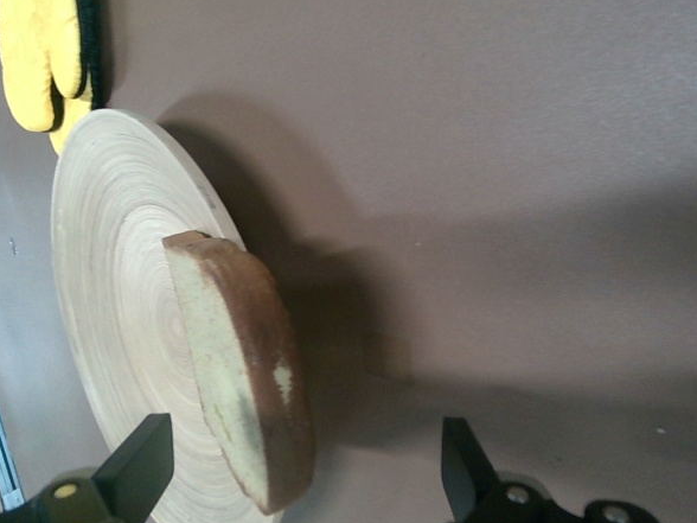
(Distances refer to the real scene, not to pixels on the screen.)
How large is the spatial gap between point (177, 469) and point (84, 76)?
0.30m

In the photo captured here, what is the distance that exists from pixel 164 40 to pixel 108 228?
0.470 ft

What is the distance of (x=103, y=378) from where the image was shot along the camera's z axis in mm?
390

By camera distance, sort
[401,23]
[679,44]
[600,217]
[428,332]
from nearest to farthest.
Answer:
1. [679,44]
2. [600,217]
3. [401,23]
4. [428,332]

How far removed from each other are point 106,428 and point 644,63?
43.9 cm

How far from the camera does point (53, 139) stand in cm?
40.7

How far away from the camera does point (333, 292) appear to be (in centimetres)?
23.0

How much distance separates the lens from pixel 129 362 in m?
0.38

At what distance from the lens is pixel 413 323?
20.1 centimetres

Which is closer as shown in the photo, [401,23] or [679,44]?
[679,44]

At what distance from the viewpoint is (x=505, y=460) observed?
0.18 metres

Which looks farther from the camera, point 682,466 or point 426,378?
point 426,378

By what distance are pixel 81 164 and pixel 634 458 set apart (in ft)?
1.16

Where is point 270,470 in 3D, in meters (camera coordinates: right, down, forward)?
(-0.030, 0.080, 0.174)

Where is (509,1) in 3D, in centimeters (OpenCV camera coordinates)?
(5.2, -8.4, 14.9)

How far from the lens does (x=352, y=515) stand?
0.26 metres

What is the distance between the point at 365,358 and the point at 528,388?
79 millimetres

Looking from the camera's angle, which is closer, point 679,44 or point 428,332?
point 679,44

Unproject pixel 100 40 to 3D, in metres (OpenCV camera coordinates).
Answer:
(-0.188, -0.167, 0.342)

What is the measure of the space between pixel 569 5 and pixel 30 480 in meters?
1.28

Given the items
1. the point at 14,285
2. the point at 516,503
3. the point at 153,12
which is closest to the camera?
the point at 516,503

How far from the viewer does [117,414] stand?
15.11 inches

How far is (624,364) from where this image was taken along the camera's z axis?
148 mm
